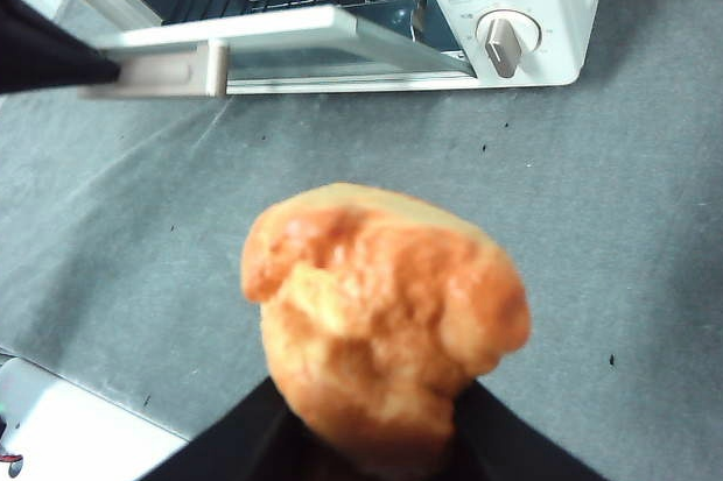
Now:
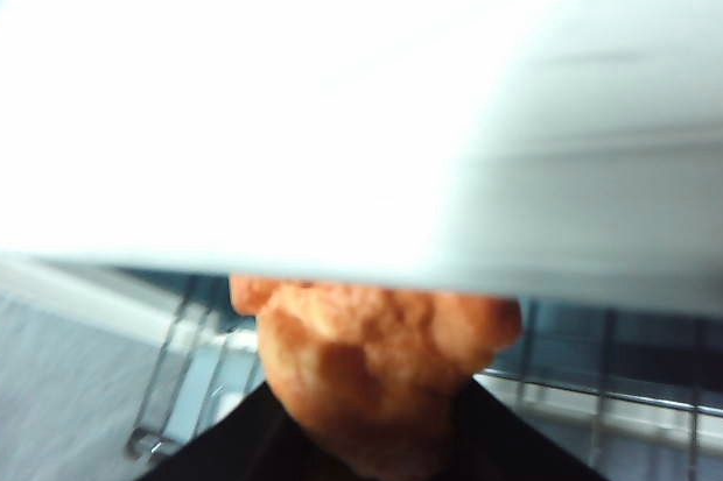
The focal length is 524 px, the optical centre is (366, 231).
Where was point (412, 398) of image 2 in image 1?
moved
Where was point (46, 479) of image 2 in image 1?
[76, 194]
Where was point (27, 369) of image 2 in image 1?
[53, 139]
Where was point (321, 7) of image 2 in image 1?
out of view
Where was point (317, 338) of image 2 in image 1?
moved
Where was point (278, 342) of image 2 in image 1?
moved
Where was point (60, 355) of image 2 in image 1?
[80, 126]
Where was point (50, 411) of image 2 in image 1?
[76, 158]
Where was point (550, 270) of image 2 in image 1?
out of view
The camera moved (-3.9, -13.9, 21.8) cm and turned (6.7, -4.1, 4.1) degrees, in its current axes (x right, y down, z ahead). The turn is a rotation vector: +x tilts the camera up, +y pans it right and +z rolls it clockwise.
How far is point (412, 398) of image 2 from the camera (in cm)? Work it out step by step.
Match in image 1: it moved, so can't triangulate
Depth by eye ≈ 7.9 cm
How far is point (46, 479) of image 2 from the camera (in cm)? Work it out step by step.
Match in image 1: (76, 194)
Lens distortion: small
Without the rotation = (76, 194) rotated by (-6.7, 4.1, -4.1) degrees = (123, 274)
Disparity in y = 274 - 479 = -205 px
Pixels from centre = 274 - 231 = 43 px
Depth = (focal length * move down - pixels from centre * move ahead) / disparity = (524 * (-13.9) - 43 * 21.8) / (-205) = (-7283.6 - 937.4) / (-205) = -8221 / (-205) = 40.1 cm
